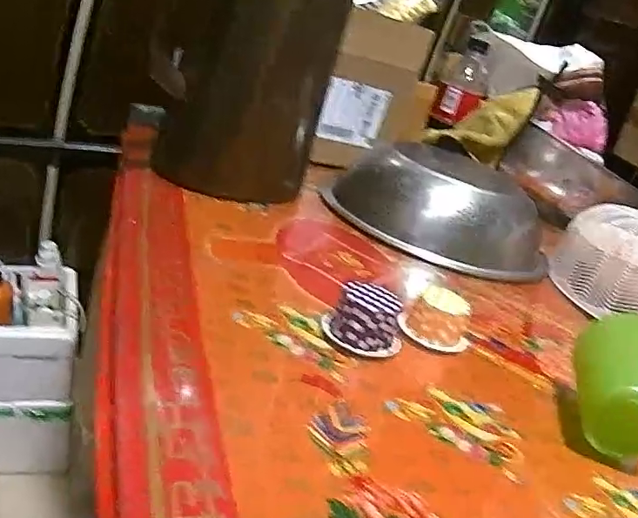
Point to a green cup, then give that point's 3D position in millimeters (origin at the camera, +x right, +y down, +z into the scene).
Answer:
[620,400], at (178, 81, 348)

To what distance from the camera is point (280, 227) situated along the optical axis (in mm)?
573

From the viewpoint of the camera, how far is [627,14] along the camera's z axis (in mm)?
1396

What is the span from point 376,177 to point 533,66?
355 millimetres

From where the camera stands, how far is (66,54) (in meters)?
1.086

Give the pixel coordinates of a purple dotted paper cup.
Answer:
[367,318]

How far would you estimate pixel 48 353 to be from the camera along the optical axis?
3.505 feet

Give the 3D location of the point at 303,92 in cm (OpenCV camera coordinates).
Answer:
(-1.8, -15.7, 60.0)

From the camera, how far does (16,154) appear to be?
1136 mm

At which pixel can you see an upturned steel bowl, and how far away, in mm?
(441, 213), 612 mm

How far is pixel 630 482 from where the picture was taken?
13.91 inches

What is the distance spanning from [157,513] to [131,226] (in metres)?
0.292

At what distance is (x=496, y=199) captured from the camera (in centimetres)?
63.2

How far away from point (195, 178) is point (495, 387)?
33.6 cm

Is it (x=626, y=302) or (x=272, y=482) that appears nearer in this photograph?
(x=272, y=482)

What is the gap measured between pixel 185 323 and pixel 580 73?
0.667 metres

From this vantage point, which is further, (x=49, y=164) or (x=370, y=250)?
(x=49, y=164)

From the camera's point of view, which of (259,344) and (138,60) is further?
(138,60)

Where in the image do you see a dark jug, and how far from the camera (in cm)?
(250, 57), 56.3 cm

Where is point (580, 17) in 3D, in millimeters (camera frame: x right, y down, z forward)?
(571, -580, 1340)

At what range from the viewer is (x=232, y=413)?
1.056ft
